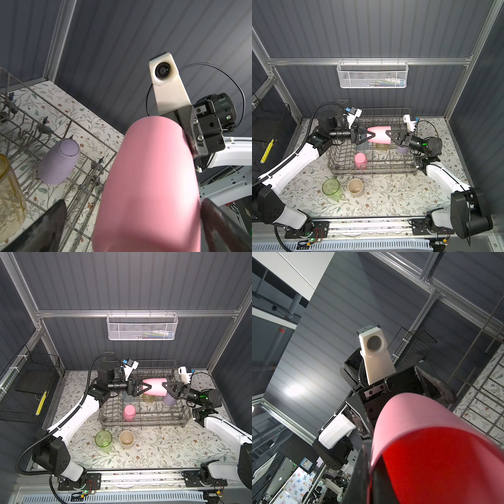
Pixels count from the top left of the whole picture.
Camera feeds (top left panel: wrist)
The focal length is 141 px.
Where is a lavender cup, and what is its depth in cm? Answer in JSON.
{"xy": [62, 161], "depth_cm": 31.7}
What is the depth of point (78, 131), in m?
0.58
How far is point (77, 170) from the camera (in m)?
0.47
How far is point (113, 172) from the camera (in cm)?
10.1
